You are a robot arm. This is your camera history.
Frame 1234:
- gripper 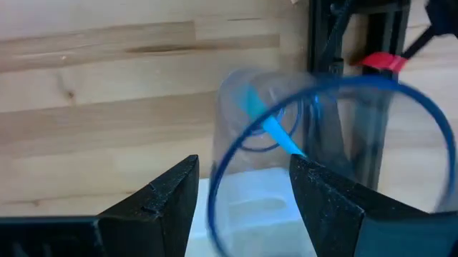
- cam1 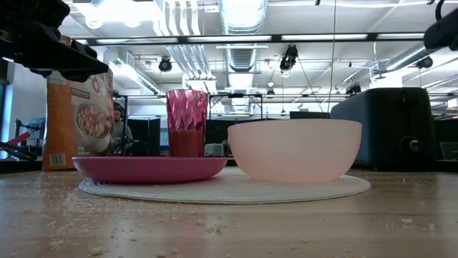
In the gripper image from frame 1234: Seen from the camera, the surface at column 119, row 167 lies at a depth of 23.4 cm.
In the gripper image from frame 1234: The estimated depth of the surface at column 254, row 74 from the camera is 21.0 cm.
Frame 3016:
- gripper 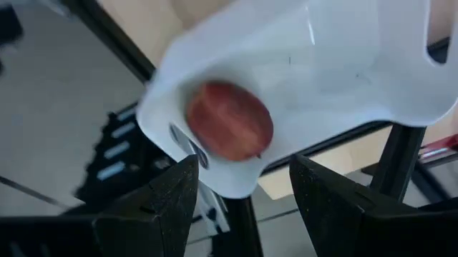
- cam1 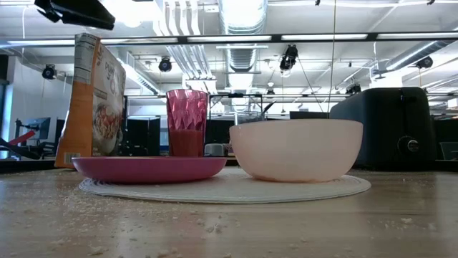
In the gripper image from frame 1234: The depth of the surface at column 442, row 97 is 22.6 cm.
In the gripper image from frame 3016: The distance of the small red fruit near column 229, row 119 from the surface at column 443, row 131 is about 33.2 cm.
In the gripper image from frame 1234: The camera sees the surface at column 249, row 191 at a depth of 24.0 cm.
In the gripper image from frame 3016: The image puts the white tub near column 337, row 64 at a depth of 22.9 cm.
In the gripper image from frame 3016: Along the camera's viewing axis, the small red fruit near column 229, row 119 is 20.8 cm out.
